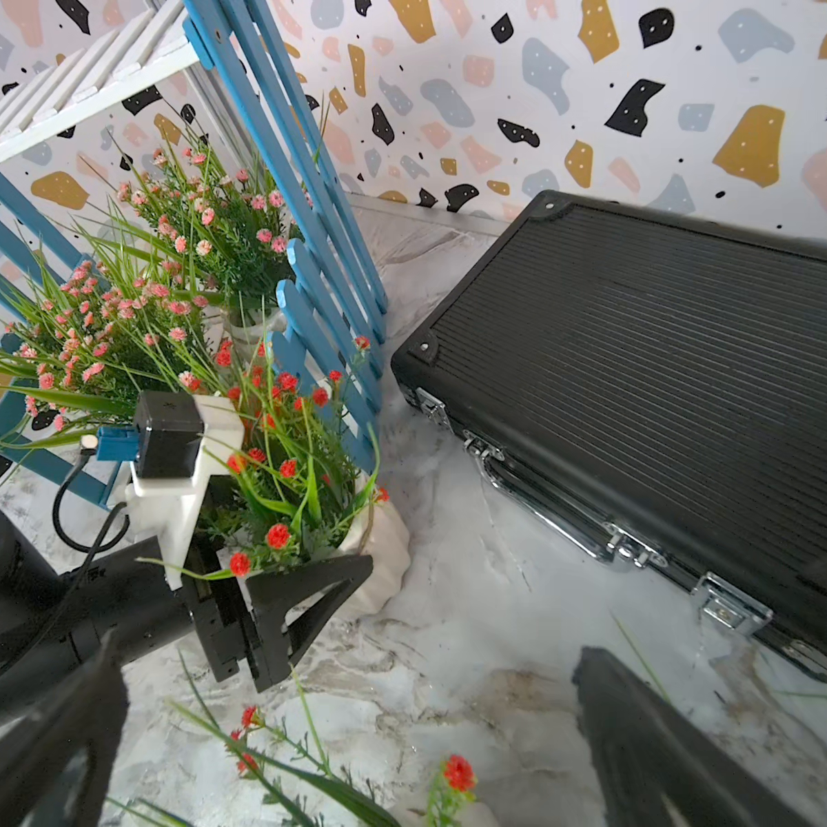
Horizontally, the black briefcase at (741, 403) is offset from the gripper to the right.
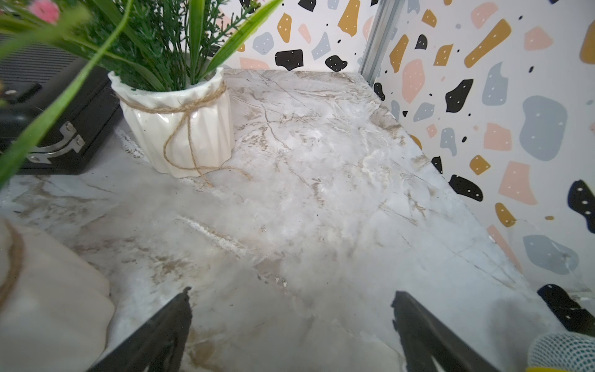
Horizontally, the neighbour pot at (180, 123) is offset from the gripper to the left.
